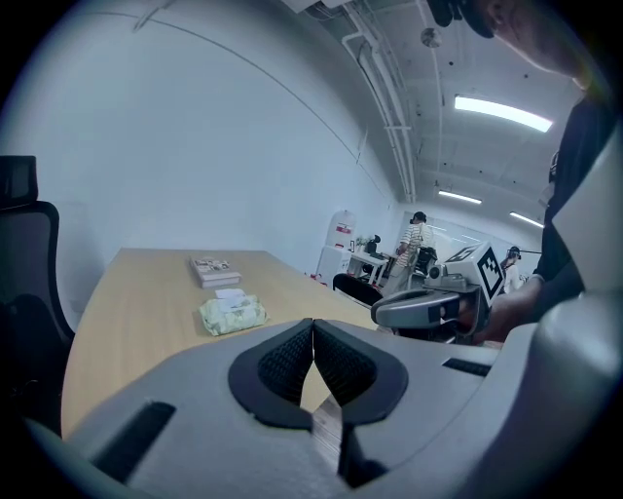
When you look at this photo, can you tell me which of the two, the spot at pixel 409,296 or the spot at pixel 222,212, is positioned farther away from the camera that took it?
That's the spot at pixel 222,212.
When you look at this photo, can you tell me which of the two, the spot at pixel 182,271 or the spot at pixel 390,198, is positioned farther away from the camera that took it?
That's the spot at pixel 390,198.
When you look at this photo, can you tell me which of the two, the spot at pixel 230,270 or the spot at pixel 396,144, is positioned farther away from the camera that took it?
That's the spot at pixel 396,144.
